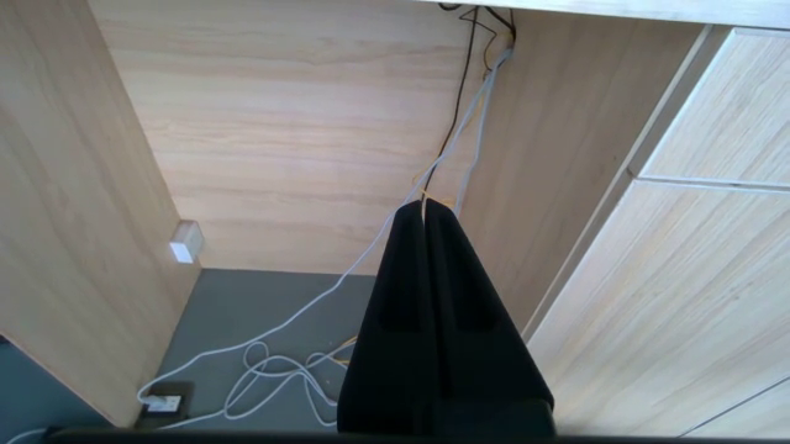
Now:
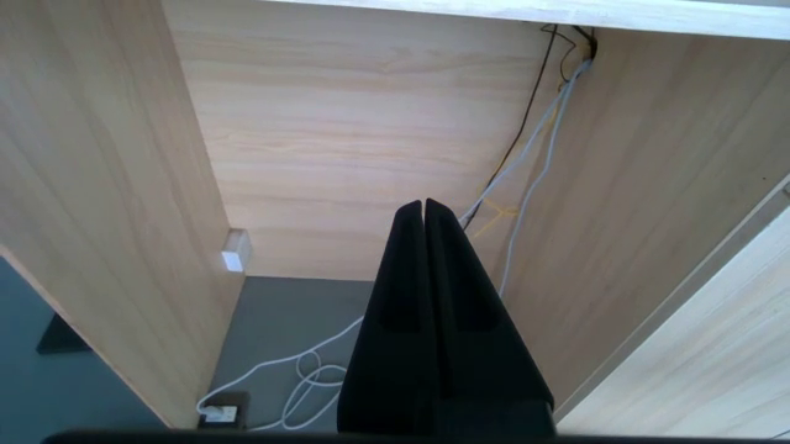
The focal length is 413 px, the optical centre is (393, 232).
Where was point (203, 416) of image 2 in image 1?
[145, 405]
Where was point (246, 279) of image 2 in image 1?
[201, 271]
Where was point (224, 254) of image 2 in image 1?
[172, 246]
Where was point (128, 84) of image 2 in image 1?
[41, 70]
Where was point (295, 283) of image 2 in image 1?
[251, 275]
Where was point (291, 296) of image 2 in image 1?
[246, 288]
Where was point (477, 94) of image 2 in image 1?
[407, 84]
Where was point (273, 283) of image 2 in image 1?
[229, 275]
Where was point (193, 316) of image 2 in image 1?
[132, 305]
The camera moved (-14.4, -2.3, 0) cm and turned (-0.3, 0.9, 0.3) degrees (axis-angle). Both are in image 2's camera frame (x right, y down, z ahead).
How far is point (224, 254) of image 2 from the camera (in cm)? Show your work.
Match in image 1: (172, 246)
Lens distortion: small
With the camera's turn undone = (172, 246) rotated by (0.3, -0.9, -0.3) degrees = (164, 245)
Disparity in x = 164 - 224 = -60 px
Pixels from centre = 164 - 393 = -229 px
Depth = (focal length · move right - pixels from centre · move ahead) / disparity = (413 · (-14.4) - (-229) · 0) / (-60) = (-5947.2 - 0) / (-60) = -5947.2 / (-60) = 99.1 cm
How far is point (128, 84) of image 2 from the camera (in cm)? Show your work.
Match in image 1: (41, 70)
Lens distortion: small
With the camera's turn undone = (41, 70) rotated by (0.3, -0.9, -0.3) degrees = (28, 67)
Disparity in x = 28 - 128 = -100 px
Pixels from centre = 28 - 393 = -365 px
Depth = (focal length · move right - pixels from centre · move ahead) / disparity = (413 · (-14.4) - (-365) · 0) / (-100) = (-5947.2 - 0) / (-100) = -5947.2 / (-100) = 59.5 cm
